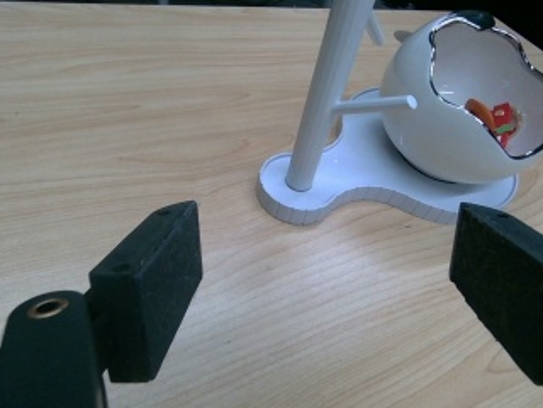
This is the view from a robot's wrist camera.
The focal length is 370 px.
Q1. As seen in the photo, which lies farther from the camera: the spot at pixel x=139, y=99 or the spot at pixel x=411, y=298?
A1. The spot at pixel x=139, y=99

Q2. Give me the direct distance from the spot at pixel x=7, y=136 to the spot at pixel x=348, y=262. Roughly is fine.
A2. 0.25 metres

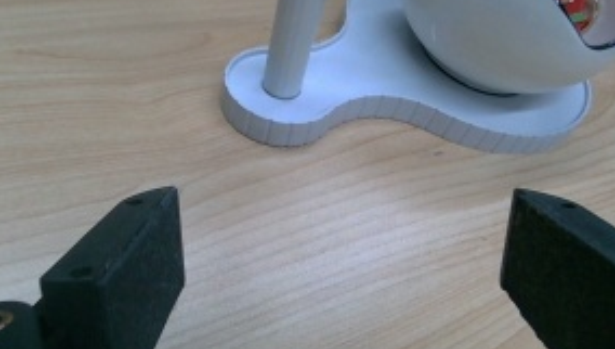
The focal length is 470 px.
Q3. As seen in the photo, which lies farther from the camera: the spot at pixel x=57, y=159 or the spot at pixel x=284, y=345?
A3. The spot at pixel x=57, y=159

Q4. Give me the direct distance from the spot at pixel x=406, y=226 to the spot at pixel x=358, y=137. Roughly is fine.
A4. 0.06 metres

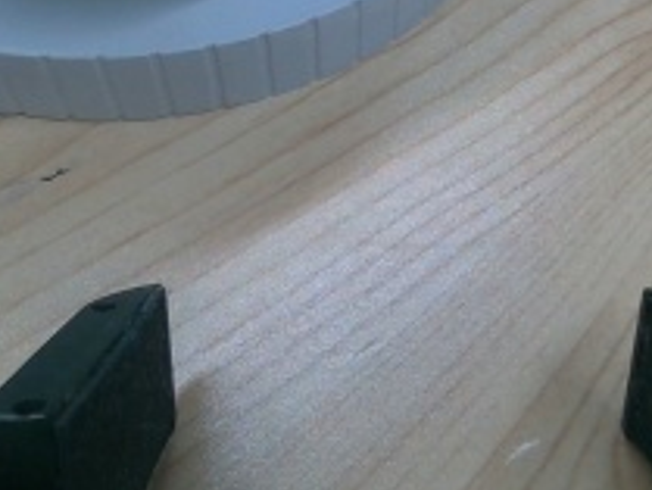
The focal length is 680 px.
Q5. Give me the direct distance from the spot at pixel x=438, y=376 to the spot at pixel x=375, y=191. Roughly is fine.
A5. 0.04 metres

